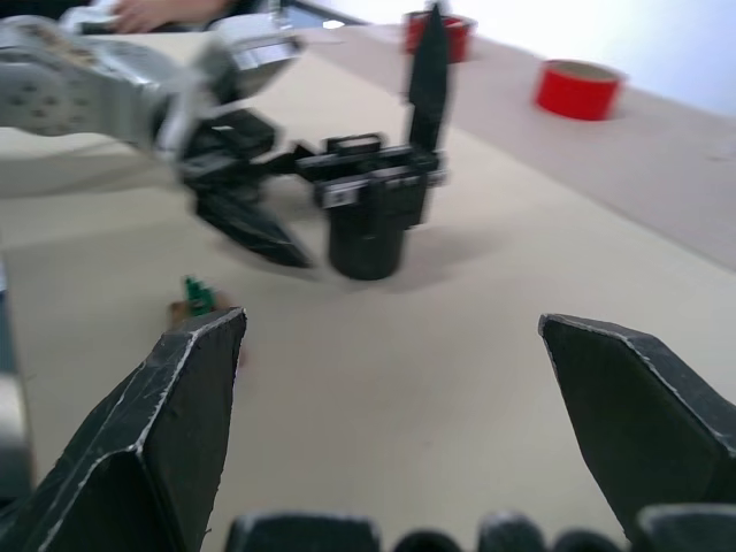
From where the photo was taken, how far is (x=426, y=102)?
8.95 inches

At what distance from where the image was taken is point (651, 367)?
6.9cm

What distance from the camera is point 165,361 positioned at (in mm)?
69

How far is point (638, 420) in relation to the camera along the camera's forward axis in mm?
71

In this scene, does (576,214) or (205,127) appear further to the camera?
(576,214)

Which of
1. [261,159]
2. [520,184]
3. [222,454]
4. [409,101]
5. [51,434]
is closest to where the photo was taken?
[222,454]

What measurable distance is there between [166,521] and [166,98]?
0.269 m

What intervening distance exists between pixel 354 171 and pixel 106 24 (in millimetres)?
1099

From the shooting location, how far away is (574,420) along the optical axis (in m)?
0.092

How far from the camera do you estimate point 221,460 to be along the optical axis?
8.4 centimetres

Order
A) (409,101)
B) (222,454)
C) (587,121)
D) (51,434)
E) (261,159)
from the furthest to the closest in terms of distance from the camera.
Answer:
(587,121) > (261,159) > (409,101) > (51,434) > (222,454)

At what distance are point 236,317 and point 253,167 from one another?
7.24 inches

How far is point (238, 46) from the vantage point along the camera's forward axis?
226 mm

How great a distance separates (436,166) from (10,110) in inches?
10.01

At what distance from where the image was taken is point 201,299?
21.6 cm

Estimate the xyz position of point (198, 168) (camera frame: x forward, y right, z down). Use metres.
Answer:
(0.249, -0.096, -0.061)

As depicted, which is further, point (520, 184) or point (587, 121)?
point (587, 121)

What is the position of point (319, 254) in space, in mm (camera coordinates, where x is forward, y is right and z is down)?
(274, -31, -14)

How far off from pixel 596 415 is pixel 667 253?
11.20 inches

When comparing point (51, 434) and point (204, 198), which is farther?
point (204, 198)

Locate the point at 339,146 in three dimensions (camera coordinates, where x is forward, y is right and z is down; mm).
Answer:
(236, -16, -69)

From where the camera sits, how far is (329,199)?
0.222 m

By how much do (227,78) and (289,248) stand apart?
9.6 centimetres
